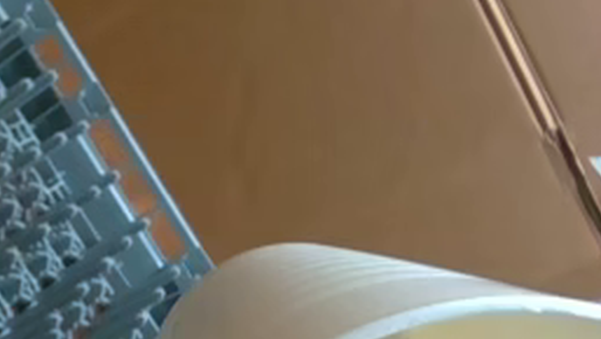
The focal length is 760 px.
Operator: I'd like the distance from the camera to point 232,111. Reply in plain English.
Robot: The depth of point 232,111 is 97.4 centimeters.
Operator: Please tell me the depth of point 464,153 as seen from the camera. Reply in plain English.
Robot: In camera coordinates, point 464,153 has a depth of 96.6 centimeters.
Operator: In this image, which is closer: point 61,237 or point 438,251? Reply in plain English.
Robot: Of point 61,237 and point 438,251, the lower depth value goes to point 61,237.
